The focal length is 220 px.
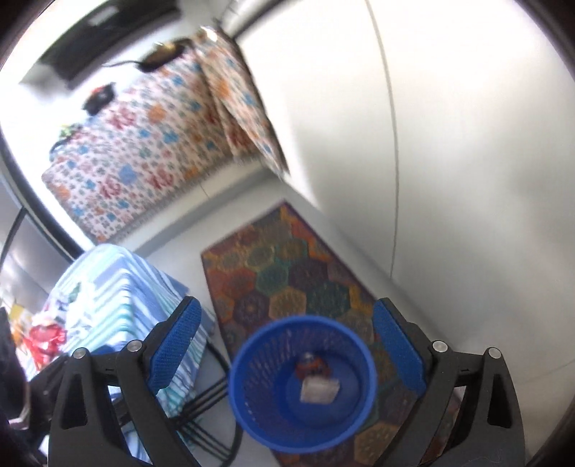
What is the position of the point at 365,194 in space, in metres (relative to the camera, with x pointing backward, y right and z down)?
(-0.456, 0.177, -0.095)

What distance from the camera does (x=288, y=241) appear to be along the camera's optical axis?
826 millimetres

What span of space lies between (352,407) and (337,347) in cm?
15.8

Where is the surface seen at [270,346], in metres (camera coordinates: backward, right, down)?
(-0.383, -0.025, 0.206)

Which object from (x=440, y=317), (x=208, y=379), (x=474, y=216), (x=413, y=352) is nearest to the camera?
(x=413, y=352)

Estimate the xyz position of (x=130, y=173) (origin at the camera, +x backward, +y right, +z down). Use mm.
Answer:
(-761, -659, -274)

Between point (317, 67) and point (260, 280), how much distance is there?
2.111ft

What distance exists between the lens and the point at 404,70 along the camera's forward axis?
201mm

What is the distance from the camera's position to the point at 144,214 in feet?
2.984

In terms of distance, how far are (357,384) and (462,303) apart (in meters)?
0.283

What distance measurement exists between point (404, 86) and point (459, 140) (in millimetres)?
106

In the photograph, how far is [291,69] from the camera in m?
0.403

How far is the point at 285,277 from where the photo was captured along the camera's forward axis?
722 millimetres

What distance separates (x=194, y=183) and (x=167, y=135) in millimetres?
260

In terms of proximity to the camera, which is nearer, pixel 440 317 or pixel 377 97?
pixel 377 97

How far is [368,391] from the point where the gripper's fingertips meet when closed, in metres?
0.265

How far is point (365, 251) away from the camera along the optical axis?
22.97 inches

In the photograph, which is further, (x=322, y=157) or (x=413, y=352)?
(x=322, y=157)

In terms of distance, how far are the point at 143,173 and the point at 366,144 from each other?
2.871 feet

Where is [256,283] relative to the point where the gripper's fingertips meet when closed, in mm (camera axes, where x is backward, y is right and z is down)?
(-610, -96, 121)

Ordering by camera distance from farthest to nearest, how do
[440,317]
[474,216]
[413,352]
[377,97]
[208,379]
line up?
[208,379], [440,317], [377,97], [474,216], [413,352]

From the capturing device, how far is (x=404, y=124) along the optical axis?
0.263 m

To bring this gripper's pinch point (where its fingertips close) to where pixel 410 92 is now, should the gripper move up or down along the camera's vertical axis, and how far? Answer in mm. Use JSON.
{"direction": "up", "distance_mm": 234}

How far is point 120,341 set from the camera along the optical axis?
197 millimetres

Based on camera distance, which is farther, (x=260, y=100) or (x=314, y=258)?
(x=314, y=258)

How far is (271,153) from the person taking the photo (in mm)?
750

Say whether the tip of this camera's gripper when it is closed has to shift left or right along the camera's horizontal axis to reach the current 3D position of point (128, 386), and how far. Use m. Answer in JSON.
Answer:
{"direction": "left", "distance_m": 0.048}
